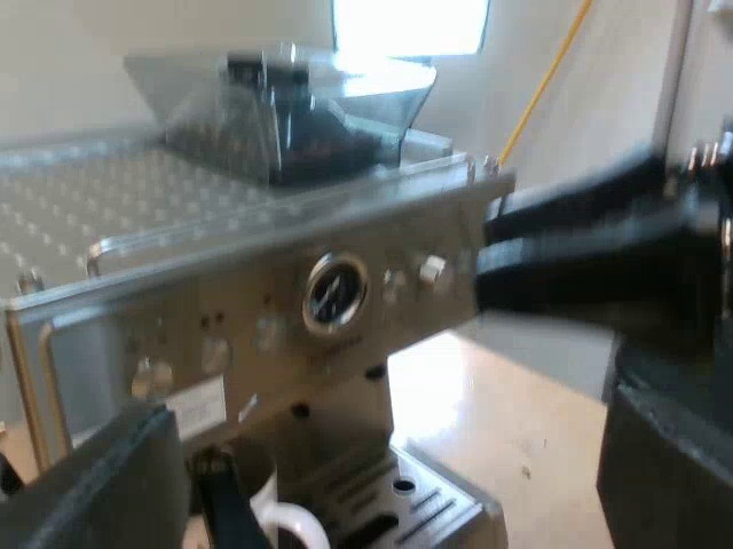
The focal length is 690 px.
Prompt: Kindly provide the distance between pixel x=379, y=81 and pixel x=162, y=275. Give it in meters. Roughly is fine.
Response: It's about 0.21 meters.

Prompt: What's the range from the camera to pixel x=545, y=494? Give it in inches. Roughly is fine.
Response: The depth is 25 inches.

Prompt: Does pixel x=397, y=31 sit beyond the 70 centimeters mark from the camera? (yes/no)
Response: Yes

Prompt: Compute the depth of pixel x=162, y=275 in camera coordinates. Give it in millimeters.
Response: 280 millimeters.

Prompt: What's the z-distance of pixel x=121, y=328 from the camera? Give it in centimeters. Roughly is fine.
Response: I'd estimate 27 centimeters.

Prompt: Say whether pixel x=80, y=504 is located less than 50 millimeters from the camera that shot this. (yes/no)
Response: No

